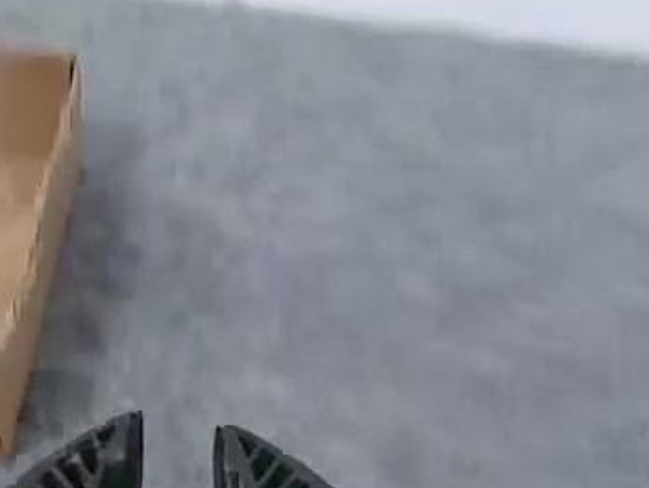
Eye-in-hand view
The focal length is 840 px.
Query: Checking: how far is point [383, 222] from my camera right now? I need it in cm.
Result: 40.0
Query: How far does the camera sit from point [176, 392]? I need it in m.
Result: 0.321
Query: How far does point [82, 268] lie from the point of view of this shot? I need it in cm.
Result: 35.7
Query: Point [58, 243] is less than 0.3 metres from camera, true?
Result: No
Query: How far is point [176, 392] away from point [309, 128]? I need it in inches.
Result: 7.0
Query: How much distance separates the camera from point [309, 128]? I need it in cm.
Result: 44.4
